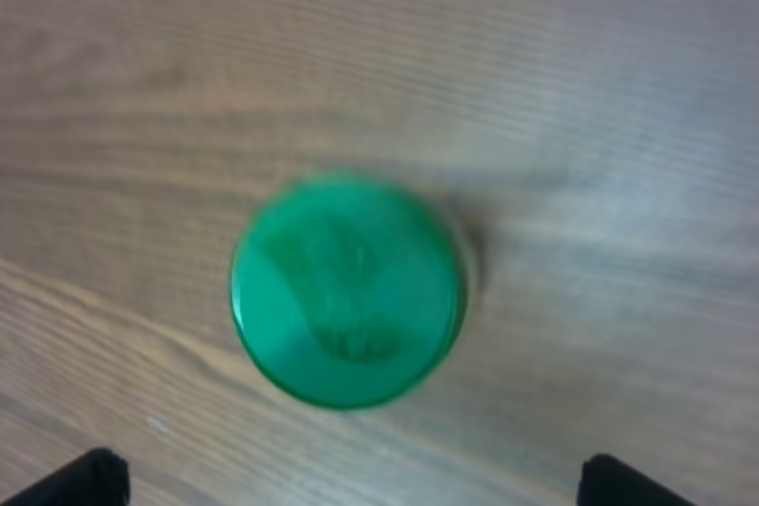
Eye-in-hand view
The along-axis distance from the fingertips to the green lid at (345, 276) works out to 0.06 metres.
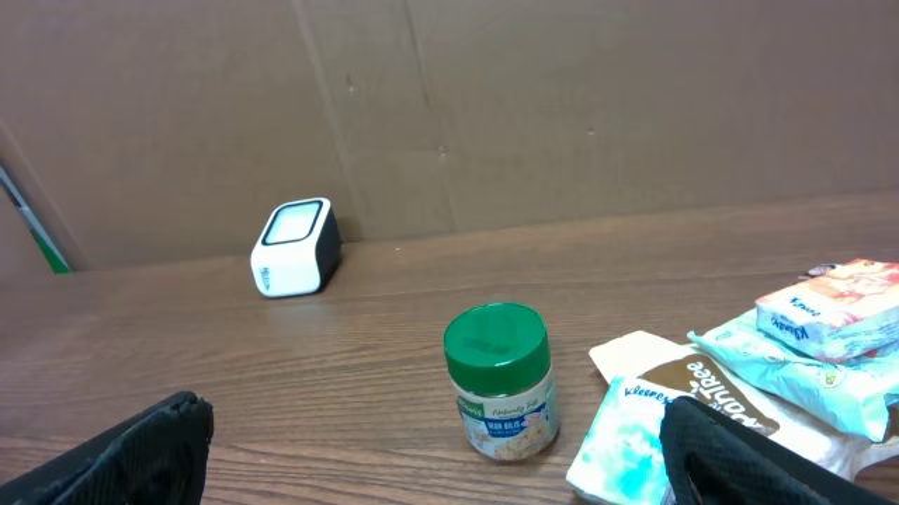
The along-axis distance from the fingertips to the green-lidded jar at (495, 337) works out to 0.16 metres.
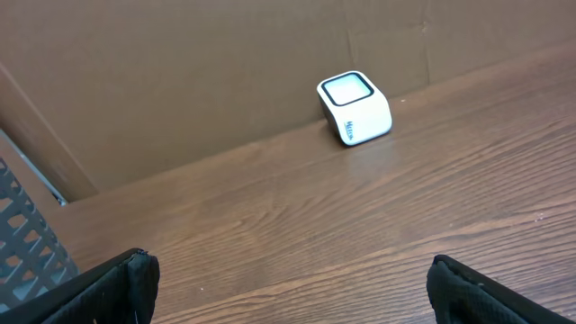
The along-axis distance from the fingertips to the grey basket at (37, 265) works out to 0.13 metres.
